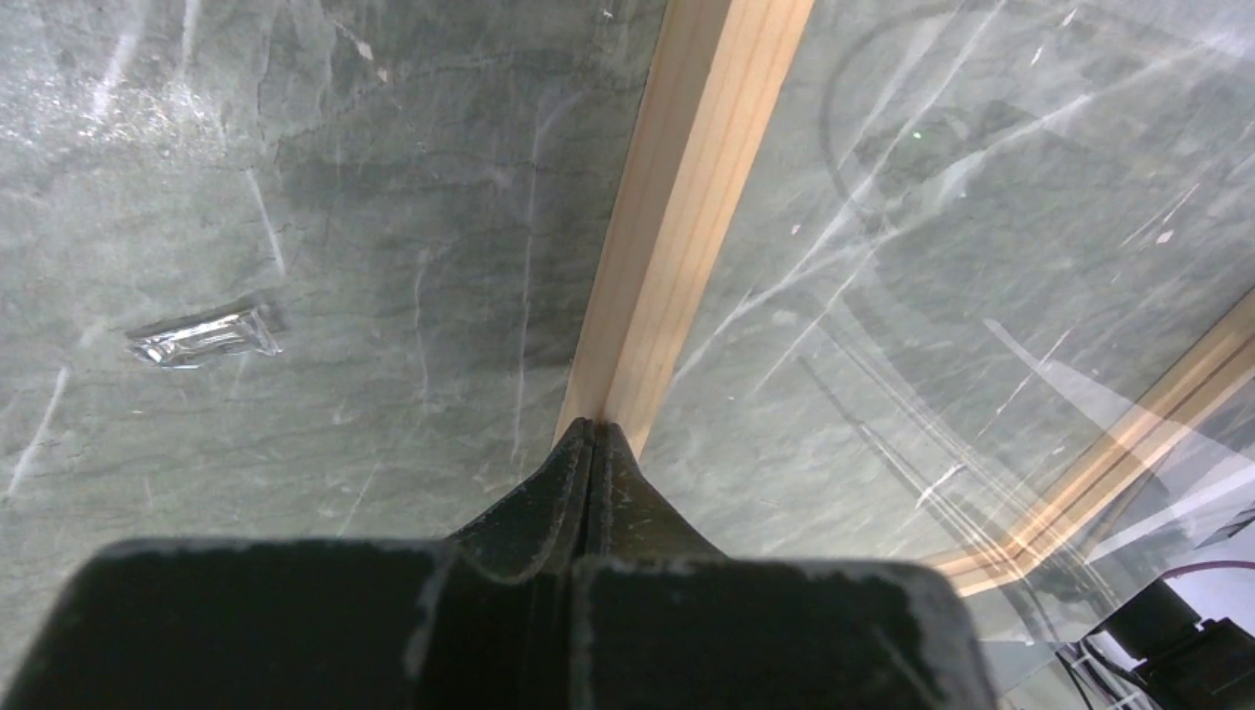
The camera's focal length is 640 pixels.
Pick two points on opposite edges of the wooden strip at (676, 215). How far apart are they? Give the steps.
Real span ≈ 2.2 cm
Edge pixels: (618, 195), (724, 232)
Apparent span = √((724 - 618)² + (232 - 195)²) = 112 px
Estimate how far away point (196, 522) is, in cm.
14.9
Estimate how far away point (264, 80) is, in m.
0.096
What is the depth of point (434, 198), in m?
0.118
